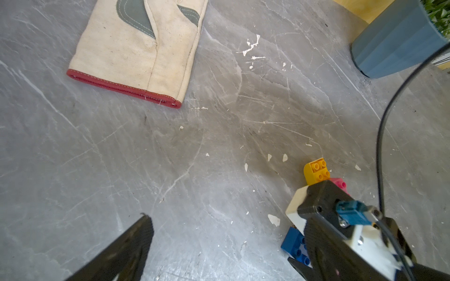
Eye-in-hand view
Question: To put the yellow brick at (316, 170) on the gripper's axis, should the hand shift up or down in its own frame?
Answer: down

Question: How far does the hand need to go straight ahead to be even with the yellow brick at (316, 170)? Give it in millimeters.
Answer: 135

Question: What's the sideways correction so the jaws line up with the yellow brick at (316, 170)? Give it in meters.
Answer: 0.142 right

